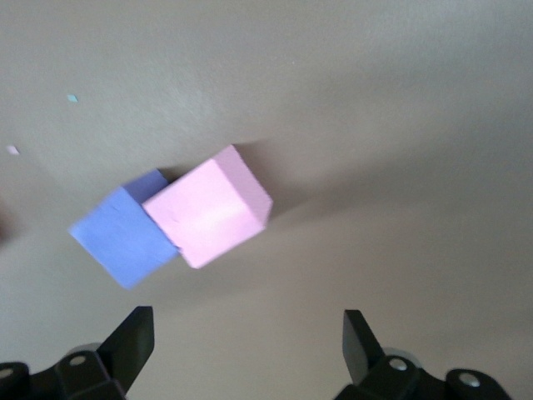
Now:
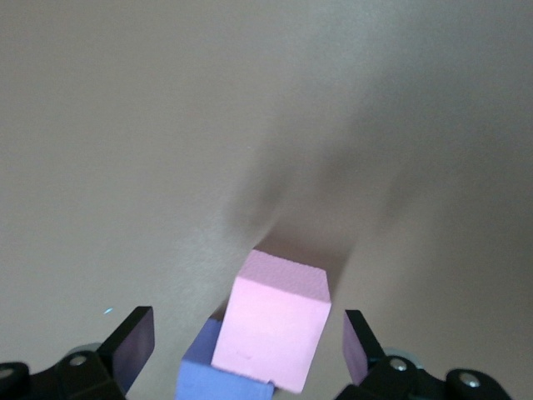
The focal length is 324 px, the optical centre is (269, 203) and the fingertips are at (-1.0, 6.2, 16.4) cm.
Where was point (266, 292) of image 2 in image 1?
[225, 186]
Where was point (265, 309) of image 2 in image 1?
[214, 197]
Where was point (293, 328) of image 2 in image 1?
[224, 225]
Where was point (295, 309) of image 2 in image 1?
[235, 213]
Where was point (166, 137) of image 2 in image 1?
out of view
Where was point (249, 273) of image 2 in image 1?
[221, 163]
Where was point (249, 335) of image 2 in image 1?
[188, 206]
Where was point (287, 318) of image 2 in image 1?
[225, 215]
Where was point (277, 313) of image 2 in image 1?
[221, 207]
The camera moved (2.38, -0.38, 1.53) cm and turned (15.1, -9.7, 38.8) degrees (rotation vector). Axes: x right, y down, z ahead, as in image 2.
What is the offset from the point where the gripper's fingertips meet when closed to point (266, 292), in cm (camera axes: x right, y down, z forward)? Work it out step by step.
In image 1: (225, 186)
Lens distortion: small
Without the rotation = (225, 186) rotated by (-15.1, 9.7, -38.8) degrees = (303, 280)
Parallax in x = 303 − 266 = 37 px
Pixels from centre = 303 − 269 = 34 px
Depth = (focal length × move right − pixels from centre × move ahead) / parallax = (324 × 2.38 − 34 × 1.53) / 37 = (771.12 − 52.02) / 37 = 719.1 / 37 = 19.4 cm
Right of the camera = (x − centre x) × depth / focal length = (266 − 269) × 19.4 / 324 = -0.2 cm
Down from the camera = (y − centre y) × depth / focal length = (292 − 203) × 19.4 / 324 = 5.3 cm
From the fingertips = (right, down, depth) − fingertips = (-0.2, 5.3, 19.4) − (-1.0, 6.2, 16.4) = (0.8, -0.9, 3.0) cm
If I closed now, would that point be between the fingertips? no
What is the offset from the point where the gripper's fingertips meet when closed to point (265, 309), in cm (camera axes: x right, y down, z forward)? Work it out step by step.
In image 1: (214, 197)
Lens distortion: small
Without the rotation = (214, 197) rotated by (-15.1, 9.7, -38.8) degrees = (302, 296)
Parallax in x = 302 − 265 = 37 px
Pixels from centre = 302 − 269 = 33 px
Depth = (focal length × move right − pixels from centre × move ahead) / parallax = (324 × 2.38 − 33 × 1.53) / 37 = (771.12 − 50.49) / 37 = 720.63 / 37 = 19.5 cm
Right of the camera = (x − centre x) × depth / focal length = (265 − 269) × 19.5 / 324 = -0.2 cm
Down from the camera = (y − centre y) × depth / focal length = (309 − 203) × 19.5 / 324 = 6.4 cm
From the fingertips = (right, down, depth) − fingertips = (-0.2, 6.4, 19.5) − (-1.0, 6.2, 16.4) = (0.8, 0.2, 3.1) cm
If I closed now, would that point be between the fingertips? no
